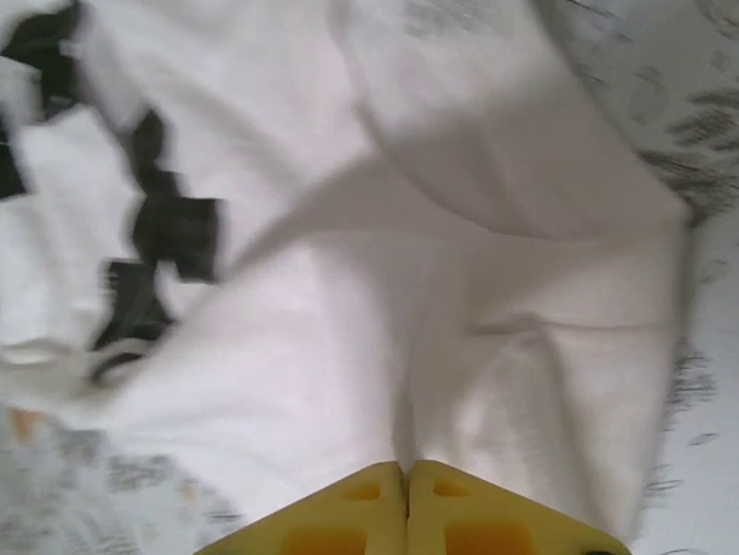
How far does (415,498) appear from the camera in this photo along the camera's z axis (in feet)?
0.250

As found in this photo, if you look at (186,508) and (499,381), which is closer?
(499,381)

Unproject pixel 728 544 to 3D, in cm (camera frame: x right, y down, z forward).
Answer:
(8.2, 6.1, 12.3)

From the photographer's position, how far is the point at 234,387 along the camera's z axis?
20.2 centimetres

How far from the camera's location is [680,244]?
12.1 centimetres

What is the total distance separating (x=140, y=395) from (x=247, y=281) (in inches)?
2.86

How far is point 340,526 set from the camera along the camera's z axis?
7.1 cm

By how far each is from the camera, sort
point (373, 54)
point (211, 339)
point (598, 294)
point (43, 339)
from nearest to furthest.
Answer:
point (598, 294) → point (373, 54) → point (211, 339) → point (43, 339)

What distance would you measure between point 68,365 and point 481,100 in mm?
281

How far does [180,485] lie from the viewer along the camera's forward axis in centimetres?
28.7

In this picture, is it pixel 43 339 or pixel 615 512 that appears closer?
pixel 615 512

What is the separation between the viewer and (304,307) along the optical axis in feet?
0.599

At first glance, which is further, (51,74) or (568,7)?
(51,74)

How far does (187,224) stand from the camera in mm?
243

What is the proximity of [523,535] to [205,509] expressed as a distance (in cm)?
24.3

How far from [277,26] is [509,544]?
0.598 ft

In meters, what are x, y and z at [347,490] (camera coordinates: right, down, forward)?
(-0.003, 0.030, 0.080)

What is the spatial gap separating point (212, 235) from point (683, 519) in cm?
19.0

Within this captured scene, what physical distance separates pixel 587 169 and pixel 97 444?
0.333 m

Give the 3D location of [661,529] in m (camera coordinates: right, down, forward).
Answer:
(0.071, 0.062, 0.133)

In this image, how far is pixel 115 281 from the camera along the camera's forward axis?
289mm

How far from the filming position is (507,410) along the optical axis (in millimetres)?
136

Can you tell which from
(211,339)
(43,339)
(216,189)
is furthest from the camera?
(43,339)
